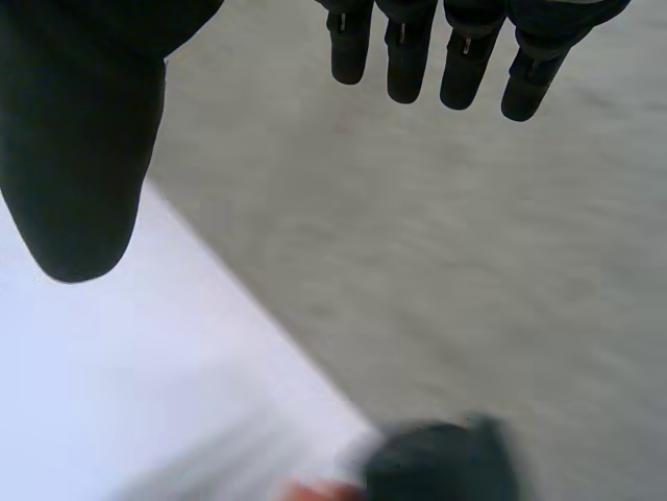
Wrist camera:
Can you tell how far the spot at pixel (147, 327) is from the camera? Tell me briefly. I'd estimate 45.1 centimeters.
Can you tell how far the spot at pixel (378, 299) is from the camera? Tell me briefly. I'd estimate 63.2 centimeters.
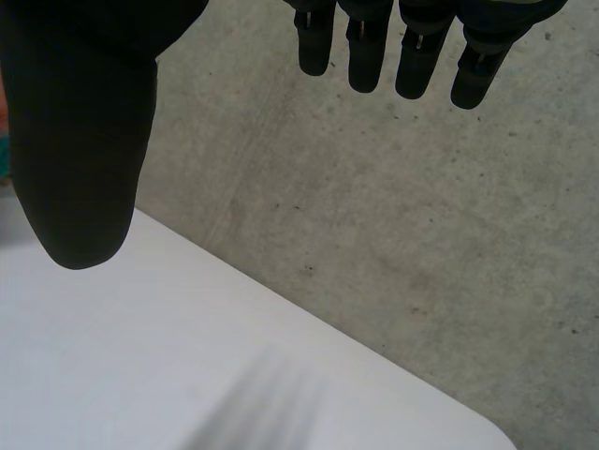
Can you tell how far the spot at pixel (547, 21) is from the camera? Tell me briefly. I'd estimate 56.3 centimeters.
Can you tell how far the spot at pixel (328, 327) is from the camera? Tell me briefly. I'd estimate 69.0 centimeters.
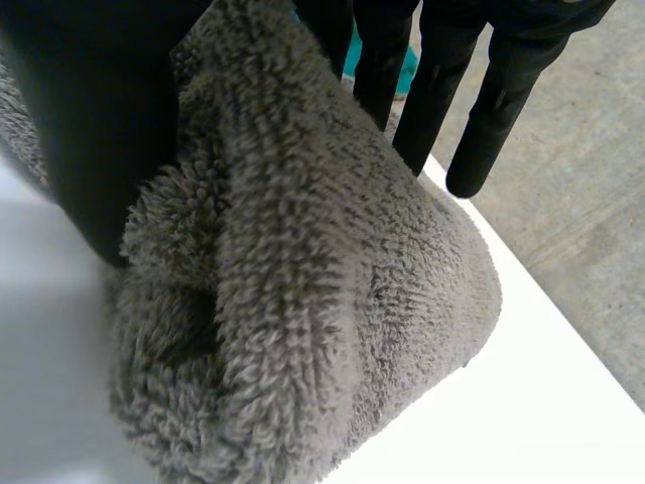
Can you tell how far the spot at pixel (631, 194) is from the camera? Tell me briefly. I'd estimate 55.3 centimeters.
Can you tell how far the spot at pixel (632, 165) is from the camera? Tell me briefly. I'd estimate 55.6 centimeters.
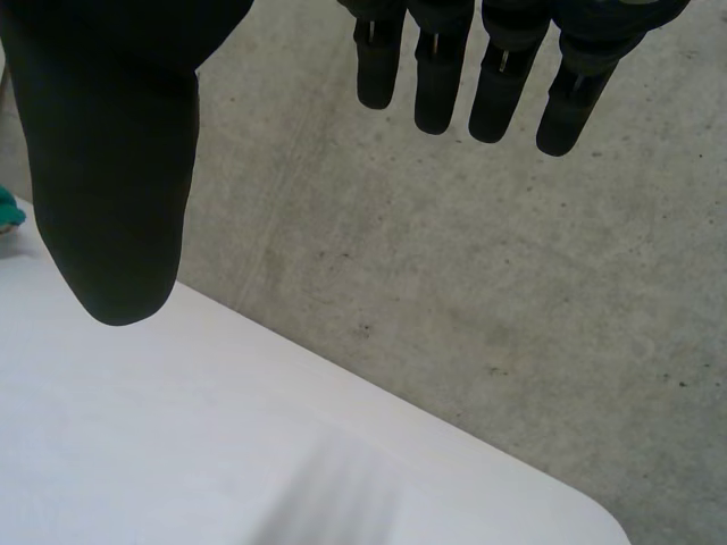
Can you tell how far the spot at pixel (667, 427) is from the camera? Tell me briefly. I'd estimate 62.4 centimeters.
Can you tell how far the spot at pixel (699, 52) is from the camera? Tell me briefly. I'd estimate 56.6 centimeters.
